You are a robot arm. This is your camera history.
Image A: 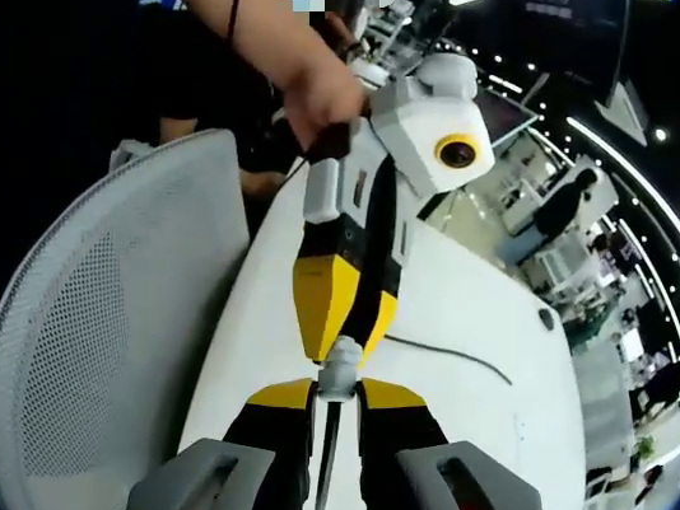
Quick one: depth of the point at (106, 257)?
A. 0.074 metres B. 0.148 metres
B
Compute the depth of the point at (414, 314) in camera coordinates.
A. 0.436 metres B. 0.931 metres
A
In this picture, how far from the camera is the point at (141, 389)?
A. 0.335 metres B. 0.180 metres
B
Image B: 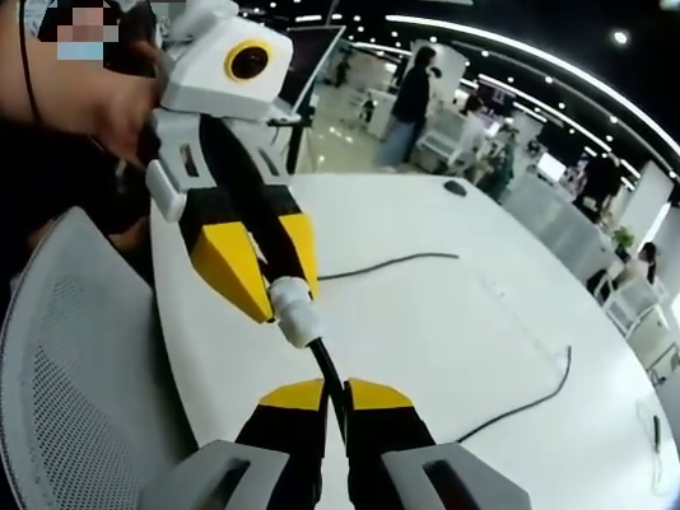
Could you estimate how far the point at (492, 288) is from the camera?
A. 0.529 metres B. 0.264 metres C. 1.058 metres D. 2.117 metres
A
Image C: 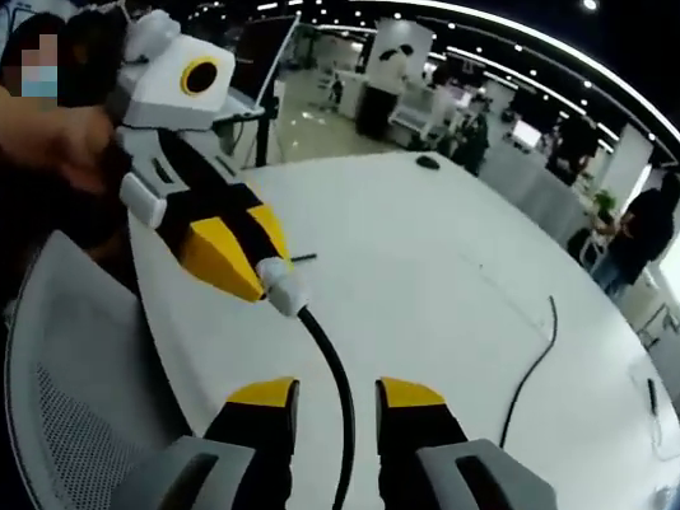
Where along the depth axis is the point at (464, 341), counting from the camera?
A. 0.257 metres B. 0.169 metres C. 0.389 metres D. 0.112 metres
C
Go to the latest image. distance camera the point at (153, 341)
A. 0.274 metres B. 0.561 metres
A
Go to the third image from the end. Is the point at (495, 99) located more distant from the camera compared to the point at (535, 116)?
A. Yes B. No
A
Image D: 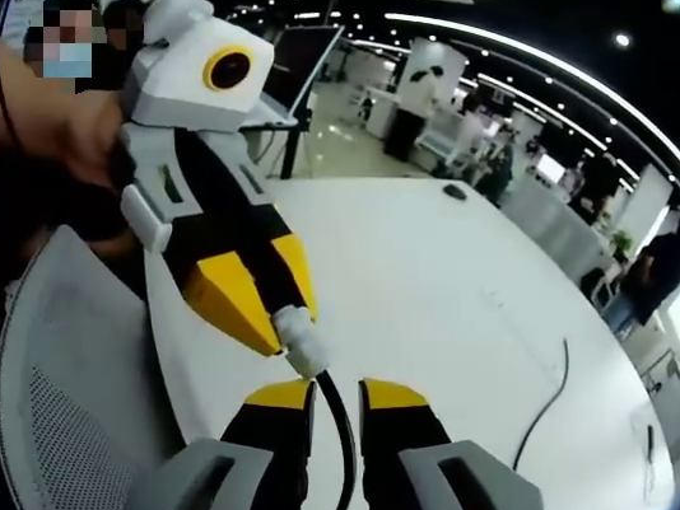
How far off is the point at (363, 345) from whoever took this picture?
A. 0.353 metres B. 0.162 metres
A
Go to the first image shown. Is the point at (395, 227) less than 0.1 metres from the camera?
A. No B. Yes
A
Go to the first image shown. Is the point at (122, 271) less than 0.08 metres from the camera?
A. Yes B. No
B
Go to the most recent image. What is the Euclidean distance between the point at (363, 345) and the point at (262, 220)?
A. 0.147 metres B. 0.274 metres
B
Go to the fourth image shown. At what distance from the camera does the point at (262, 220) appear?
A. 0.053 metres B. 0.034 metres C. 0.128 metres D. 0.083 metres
C
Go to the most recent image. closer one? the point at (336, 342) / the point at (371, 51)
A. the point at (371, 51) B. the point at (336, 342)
B
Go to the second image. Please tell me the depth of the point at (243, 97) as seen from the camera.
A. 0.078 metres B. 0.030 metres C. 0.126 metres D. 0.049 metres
C
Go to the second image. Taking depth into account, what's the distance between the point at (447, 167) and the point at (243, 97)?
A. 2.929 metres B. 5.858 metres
A
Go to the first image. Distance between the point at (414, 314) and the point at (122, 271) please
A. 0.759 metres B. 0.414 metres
B
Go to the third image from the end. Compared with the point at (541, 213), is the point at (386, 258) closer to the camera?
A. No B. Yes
B
